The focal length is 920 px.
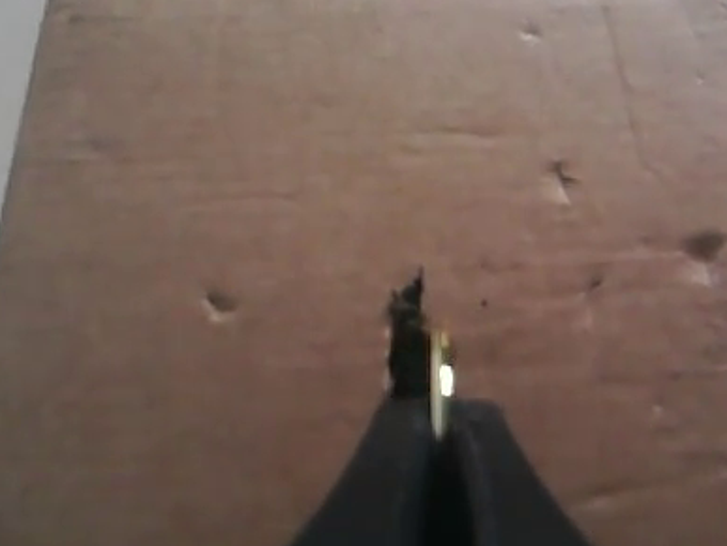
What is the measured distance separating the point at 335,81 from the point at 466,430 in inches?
3.24

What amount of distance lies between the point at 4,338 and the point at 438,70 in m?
0.09

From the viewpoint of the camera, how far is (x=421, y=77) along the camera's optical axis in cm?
16.5

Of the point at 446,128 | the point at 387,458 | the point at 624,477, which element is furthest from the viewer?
the point at 446,128

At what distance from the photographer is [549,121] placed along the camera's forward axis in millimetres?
158

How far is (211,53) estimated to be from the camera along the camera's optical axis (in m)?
0.17

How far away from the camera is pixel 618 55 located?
0.16 meters

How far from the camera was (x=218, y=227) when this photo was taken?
15.7 centimetres

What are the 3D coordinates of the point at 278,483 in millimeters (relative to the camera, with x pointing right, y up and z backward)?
(-12, -30, -137)

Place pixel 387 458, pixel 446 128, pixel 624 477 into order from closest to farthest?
pixel 387 458 → pixel 624 477 → pixel 446 128

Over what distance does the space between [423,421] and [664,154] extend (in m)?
0.07

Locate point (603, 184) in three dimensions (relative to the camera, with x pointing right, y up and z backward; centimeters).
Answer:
(4.0, 1.5, -15.1)

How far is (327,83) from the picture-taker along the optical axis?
167 mm

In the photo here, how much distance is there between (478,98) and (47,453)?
8.9 centimetres

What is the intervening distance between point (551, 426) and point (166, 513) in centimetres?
5.6

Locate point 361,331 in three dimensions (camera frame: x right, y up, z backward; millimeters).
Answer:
(0, -9, -147)

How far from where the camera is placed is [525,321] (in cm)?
14.3

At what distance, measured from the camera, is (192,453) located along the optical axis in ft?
0.46

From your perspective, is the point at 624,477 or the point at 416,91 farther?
the point at 416,91

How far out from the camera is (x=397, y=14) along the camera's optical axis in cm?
17.2

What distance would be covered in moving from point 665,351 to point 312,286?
0.06 m

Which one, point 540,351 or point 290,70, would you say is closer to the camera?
point 540,351
